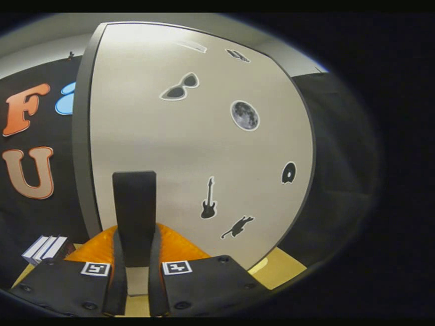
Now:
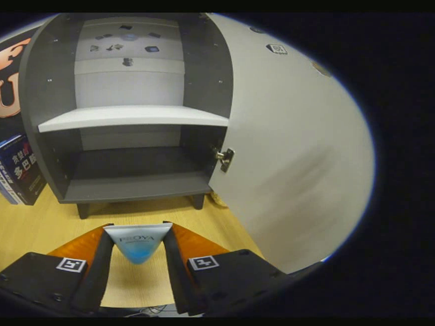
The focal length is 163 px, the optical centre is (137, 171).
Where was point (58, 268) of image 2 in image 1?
on the gripper
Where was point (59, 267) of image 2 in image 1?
on the gripper
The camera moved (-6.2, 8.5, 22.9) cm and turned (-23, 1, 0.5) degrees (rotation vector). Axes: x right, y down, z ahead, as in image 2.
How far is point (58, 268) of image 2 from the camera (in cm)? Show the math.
In image 1: it moves with the camera, so can't triangulate
Estimated depth ≈ 6.5 cm
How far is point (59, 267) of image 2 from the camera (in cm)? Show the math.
In image 1: it moves with the camera, so can't triangulate
Estimated depth ≈ 6.7 cm
